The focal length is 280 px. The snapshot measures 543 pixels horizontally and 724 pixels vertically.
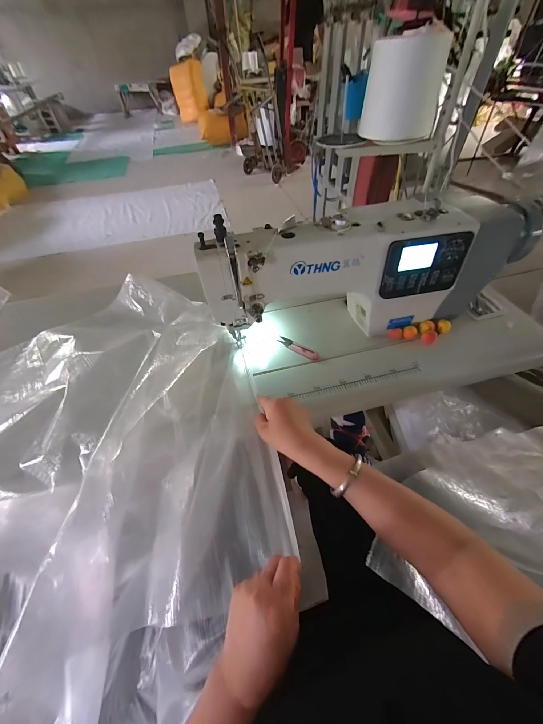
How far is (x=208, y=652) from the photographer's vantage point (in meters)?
0.320

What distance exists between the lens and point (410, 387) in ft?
3.967

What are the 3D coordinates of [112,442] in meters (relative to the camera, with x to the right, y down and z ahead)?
(-0.227, 0.115, 0.398)

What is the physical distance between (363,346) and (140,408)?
17.72 inches

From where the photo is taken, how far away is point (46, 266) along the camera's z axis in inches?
73.01

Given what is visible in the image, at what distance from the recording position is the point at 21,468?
0.437 meters

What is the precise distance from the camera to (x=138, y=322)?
0.627 m

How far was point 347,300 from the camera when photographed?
63.6 cm

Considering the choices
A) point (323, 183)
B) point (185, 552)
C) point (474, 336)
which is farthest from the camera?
point (323, 183)

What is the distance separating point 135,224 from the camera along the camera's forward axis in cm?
244.3

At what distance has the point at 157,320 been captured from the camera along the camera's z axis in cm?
65.1

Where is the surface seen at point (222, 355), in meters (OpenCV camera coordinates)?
(-0.102, -0.014, 0.578)

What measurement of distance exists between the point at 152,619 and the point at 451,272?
686 millimetres

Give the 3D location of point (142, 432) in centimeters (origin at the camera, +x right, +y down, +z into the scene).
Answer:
(-21.3, 11.7, 46.0)

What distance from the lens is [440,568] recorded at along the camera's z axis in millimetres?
299

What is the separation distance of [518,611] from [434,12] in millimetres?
1188

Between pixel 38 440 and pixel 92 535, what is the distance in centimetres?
19.3

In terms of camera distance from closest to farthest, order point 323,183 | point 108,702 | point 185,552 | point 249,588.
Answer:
point 249,588
point 185,552
point 108,702
point 323,183

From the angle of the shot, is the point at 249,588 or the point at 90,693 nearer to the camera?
the point at 249,588

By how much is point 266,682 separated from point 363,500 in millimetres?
198

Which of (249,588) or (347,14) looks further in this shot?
(347,14)

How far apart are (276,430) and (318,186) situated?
6.304 ft
